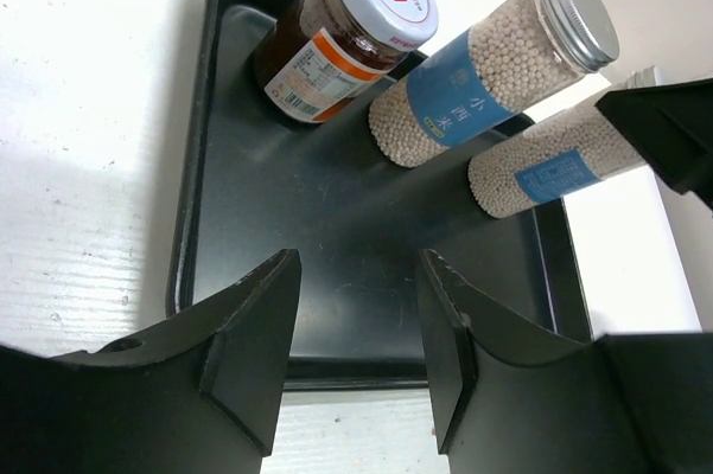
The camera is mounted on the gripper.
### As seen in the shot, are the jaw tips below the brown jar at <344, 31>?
yes

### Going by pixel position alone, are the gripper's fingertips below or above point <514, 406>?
above

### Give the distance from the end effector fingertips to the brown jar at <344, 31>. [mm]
about 120 mm

